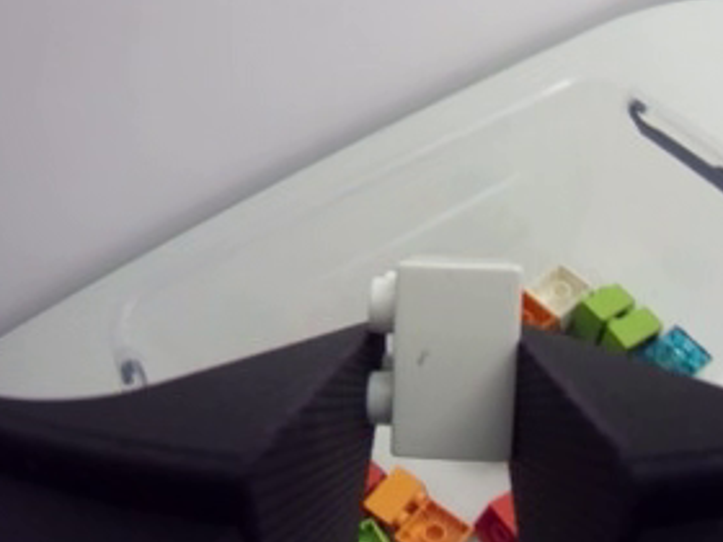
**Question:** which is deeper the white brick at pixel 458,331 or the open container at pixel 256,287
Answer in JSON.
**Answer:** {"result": "open container"}

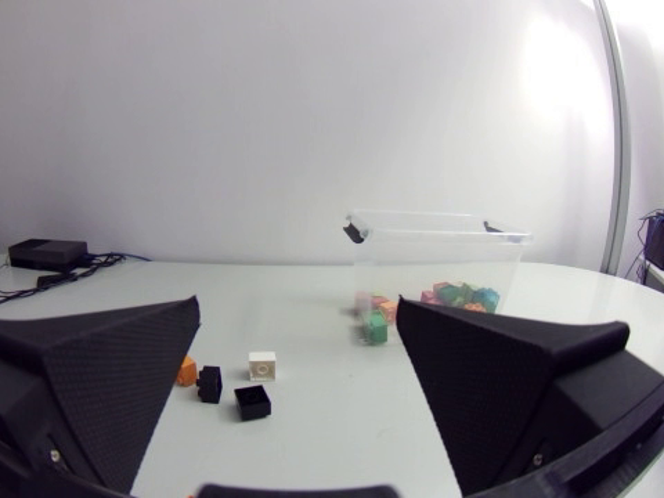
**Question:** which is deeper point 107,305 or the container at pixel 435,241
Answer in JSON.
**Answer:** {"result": "point 107,305"}

